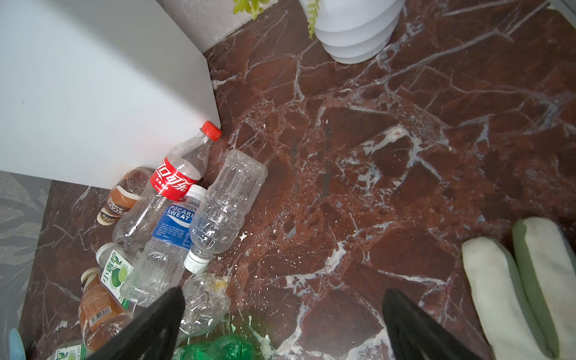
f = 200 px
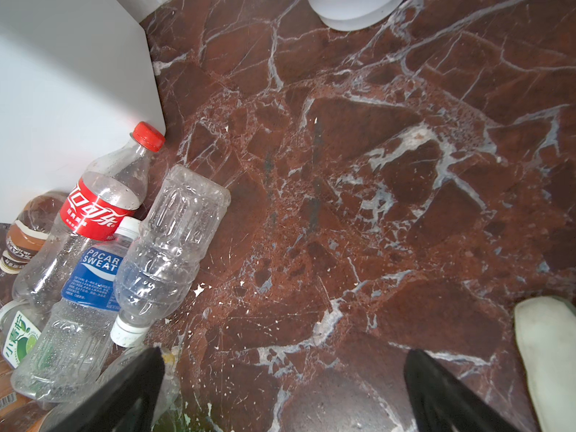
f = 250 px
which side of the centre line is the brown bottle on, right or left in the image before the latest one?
Left.
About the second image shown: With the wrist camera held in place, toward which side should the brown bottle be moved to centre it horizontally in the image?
Right.
